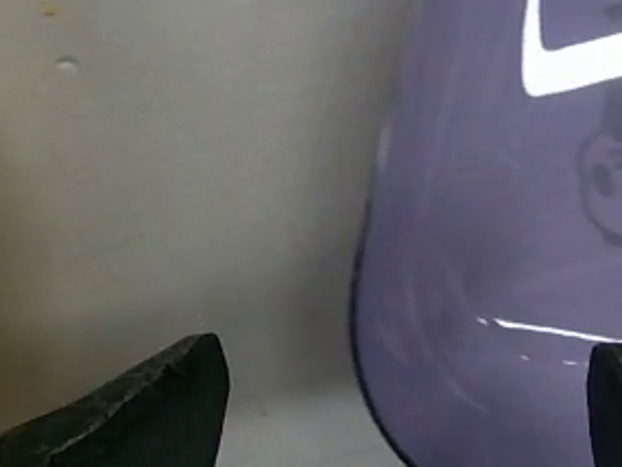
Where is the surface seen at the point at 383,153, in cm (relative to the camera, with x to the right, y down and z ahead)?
(1.4, -1.5, 16.5)

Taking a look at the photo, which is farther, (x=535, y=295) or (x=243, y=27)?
(x=535, y=295)

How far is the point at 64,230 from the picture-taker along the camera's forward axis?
16.9cm

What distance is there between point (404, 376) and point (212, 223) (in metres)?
0.049

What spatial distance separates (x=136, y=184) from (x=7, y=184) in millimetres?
23

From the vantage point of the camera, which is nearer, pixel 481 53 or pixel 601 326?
pixel 481 53

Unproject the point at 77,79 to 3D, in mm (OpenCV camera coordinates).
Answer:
(-41, -27, 159)

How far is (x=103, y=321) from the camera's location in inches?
6.92

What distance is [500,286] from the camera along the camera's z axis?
178 mm

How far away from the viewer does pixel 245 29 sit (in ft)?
0.518

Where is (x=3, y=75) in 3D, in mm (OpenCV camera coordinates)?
(-53, -27, 159)

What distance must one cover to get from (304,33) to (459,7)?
0.029 m

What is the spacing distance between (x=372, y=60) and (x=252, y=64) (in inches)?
0.87

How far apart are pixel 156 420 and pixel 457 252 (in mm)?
78

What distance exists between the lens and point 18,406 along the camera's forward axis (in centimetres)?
18.1

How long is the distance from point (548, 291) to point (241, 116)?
74 millimetres

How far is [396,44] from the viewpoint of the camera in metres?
0.160

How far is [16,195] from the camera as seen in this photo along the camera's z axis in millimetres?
166

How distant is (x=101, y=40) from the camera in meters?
0.157

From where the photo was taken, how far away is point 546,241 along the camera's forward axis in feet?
0.574
